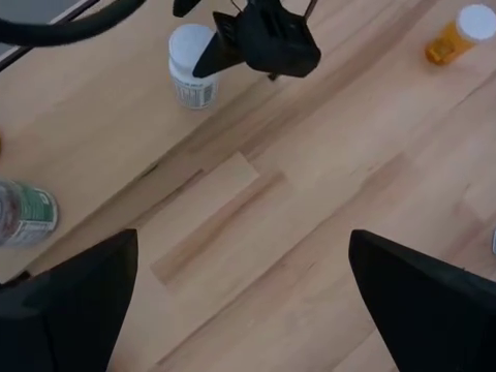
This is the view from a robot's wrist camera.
can u tell if the amber yellow-labelled bottle at (471, 29) is left or right of gripper
[a] left [b] right
Answer: [b] right
in the cam frame, jaws up or down toward the amber yellow-labelled bottle at (471, 29)
[a] up [b] down
Answer: [a] up
What advance is still needed to bring the fingertips level with the amber yellow-labelled bottle at (471, 29)?
[a] 33.1cm [b] 101.9cm [c] 58.1cm [d] 18.9cm
Answer: [a] 33.1cm
